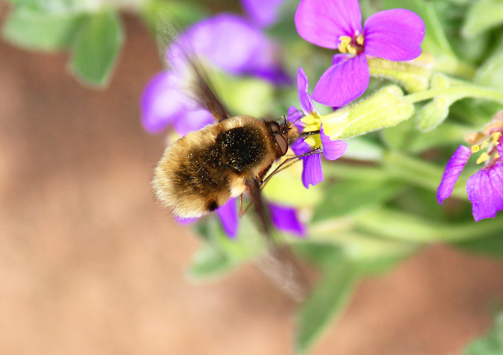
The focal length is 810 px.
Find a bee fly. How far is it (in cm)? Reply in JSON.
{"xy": [225, 165], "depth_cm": 6.5}
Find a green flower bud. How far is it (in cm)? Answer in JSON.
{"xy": [369, 114], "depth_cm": 6.3}
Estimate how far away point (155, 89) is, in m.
0.095
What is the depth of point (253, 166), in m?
0.065
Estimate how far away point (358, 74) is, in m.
0.061
